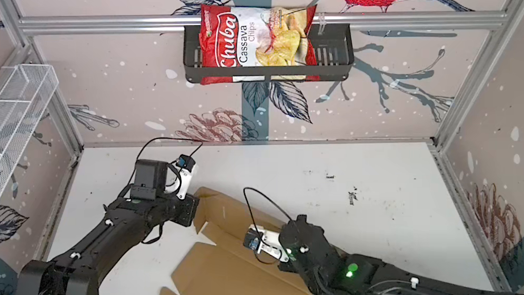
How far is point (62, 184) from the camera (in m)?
1.204
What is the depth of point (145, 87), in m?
1.121
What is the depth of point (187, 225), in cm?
82.6
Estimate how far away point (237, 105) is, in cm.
117.3
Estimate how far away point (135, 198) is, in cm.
72.7
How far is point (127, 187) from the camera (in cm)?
73.1
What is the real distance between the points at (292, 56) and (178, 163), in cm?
36.5
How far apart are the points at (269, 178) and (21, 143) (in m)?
0.677
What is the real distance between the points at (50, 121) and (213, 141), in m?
0.497
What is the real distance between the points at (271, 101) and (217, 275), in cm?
55.1
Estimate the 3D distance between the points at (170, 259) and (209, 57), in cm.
50.7
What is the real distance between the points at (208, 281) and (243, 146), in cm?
49.4
